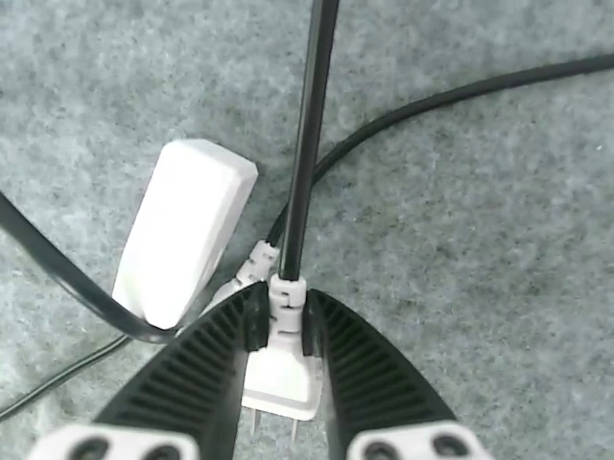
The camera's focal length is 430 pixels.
Roughly how much farther back than the white socket at x=182, y=235 is the grey table at x=500, y=288?
How much farther the grey table at x=500, y=288 is than the white socket at x=182, y=235 from the camera: 0.022 m.
What's the depth of the spot at pixel x=477, y=68 in this frame?
The estimated depth of the spot at pixel x=477, y=68 from the camera is 0.122 m.
which of the spot at pixel x=177, y=312 and the spot at pixel x=321, y=437 does the camera see from farther away
Of the pair the spot at pixel x=177, y=312 and the spot at pixel x=321, y=437, the one farther out is the spot at pixel x=321, y=437.
Work out how far the spot at pixel x=418, y=63 is from the camera's viewpoint.
The distance between the lens and the spot at pixel x=418, y=63 is 0.123 m.
Which of the spot at pixel x=612, y=114 and the spot at pixel x=175, y=347 is at the front, depth-wise?
Of the spot at pixel x=612, y=114 and the spot at pixel x=175, y=347, nearest the camera position is the spot at pixel x=175, y=347.
Tell me if the spot at pixel x=283, y=217 is beyond 0.06 m from the camera. Return a boolean.
true
How far is the grey table at x=500, y=288 to the white socket at x=182, y=235?
From the grey table at x=500, y=288 to the white socket at x=182, y=235 it is 0.095 m.
How far are the spot at pixel x=177, y=312 and the spot at pixel x=477, y=68 from each other?
As the crow flies, the spot at pixel x=177, y=312 to the spot at pixel x=477, y=68 is 0.107 m.
